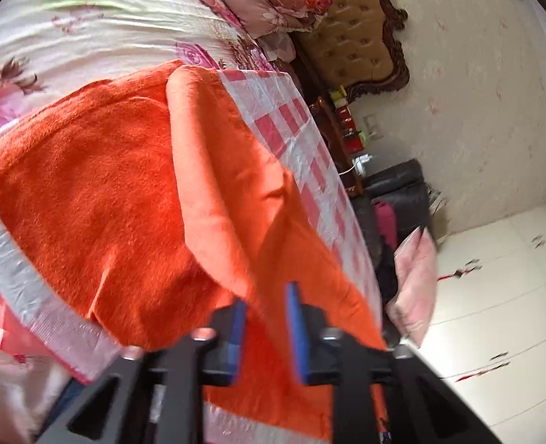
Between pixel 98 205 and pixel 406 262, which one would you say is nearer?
pixel 98 205

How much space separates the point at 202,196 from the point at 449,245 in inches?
85.27

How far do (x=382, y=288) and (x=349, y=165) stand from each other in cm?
64.8

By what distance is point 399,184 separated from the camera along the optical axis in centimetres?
133.4

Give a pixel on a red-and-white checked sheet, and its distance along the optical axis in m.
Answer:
[292,132], 0.372 m

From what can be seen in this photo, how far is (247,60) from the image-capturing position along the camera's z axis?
2.088 feet

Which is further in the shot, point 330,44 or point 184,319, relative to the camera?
point 330,44

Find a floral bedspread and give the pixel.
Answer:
(78, 18)

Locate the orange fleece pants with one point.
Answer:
(98, 194)

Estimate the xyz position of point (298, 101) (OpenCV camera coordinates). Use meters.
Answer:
(0.057, -0.271, 0.479)

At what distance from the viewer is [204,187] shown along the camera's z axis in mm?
133

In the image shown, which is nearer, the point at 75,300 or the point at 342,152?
the point at 75,300

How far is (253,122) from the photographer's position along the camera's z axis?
0.856ft

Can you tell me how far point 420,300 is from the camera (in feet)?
3.495

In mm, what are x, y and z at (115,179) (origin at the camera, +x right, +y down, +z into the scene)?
(-90, -25, 111)

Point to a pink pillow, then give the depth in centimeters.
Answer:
(415, 278), 108.6 centimeters

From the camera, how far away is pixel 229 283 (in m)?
0.119

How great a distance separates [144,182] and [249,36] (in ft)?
3.165

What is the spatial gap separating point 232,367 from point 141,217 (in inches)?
3.84

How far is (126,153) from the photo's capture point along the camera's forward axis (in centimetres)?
12.0

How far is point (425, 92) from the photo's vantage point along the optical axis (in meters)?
1.140
